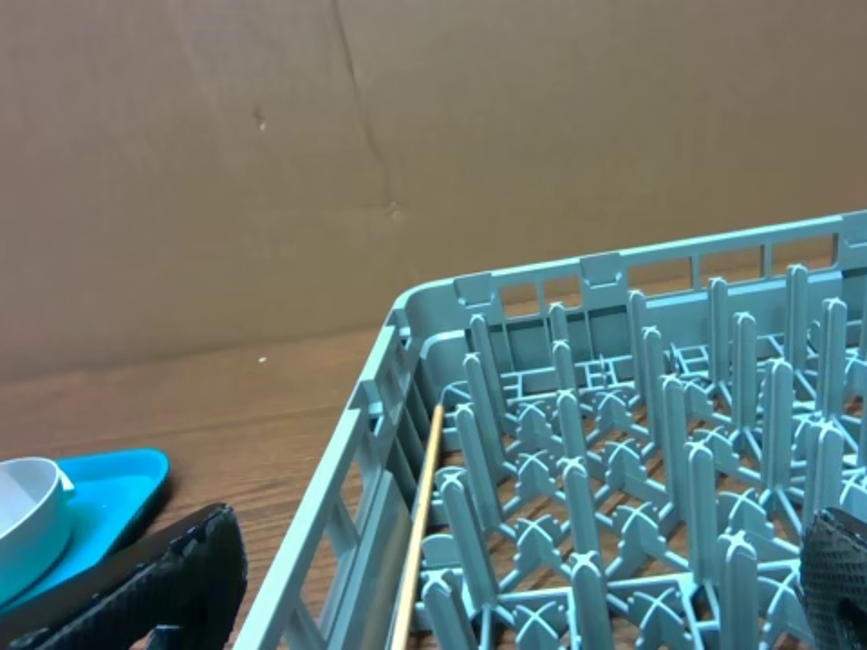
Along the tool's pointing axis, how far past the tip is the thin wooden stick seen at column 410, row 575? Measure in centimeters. 14.3 centimeters
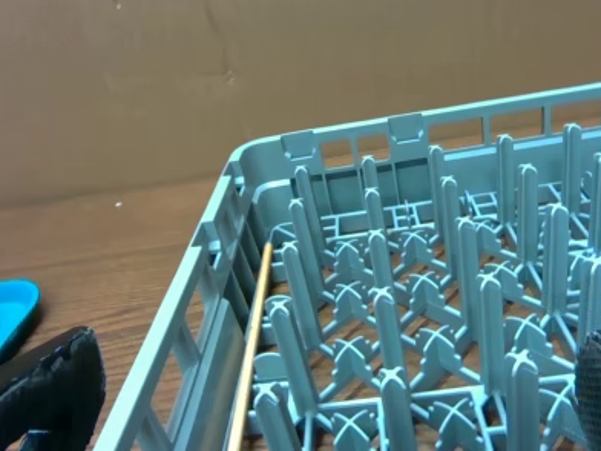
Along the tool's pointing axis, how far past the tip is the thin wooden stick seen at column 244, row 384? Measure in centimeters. 14.5 centimeters
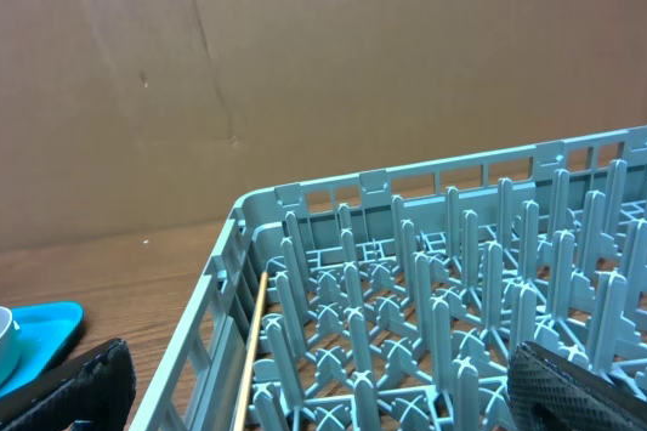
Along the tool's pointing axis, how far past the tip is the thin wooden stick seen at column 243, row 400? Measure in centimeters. 13.2 centimeters
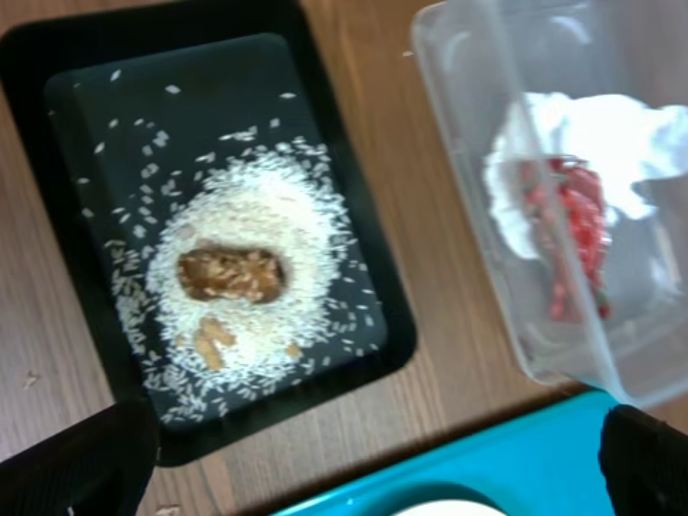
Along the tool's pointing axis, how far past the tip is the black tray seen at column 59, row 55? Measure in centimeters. 24.8 centimeters
